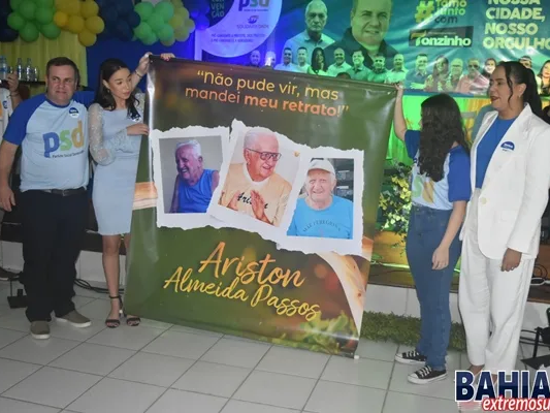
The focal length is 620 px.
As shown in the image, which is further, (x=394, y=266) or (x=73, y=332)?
(x=394, y=266)

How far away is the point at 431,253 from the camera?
2.95 m

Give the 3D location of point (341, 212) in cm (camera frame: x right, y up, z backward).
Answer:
(34, -3, -321)

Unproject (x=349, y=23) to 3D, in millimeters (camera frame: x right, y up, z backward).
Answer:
(783, 1929, -6533)

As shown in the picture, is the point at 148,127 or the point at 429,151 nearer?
the point at 429,151

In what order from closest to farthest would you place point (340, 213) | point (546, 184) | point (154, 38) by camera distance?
point (546, 184) → point (340, 213) → point (154, 38)

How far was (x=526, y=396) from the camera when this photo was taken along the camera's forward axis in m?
2.87

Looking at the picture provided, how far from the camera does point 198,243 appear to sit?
344 cm

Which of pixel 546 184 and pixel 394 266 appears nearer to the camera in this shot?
pixel 546 184

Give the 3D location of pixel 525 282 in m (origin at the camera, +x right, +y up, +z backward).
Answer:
(1.14, -0.34, -2.81)

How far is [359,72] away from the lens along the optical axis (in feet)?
21.7

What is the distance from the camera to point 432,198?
2907 mm

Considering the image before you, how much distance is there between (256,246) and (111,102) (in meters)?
1.13

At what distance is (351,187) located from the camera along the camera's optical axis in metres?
3.18

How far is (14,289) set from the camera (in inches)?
169

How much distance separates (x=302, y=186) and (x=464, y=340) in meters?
1.28

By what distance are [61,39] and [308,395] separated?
549 cm

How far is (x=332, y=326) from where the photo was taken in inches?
130

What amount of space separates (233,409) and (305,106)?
152 centimetres

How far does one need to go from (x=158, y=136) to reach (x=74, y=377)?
1.31m

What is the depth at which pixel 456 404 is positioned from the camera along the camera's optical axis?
2857 mm

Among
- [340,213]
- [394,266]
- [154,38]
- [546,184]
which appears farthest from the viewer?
[154,38]

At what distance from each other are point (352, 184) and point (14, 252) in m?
2.81
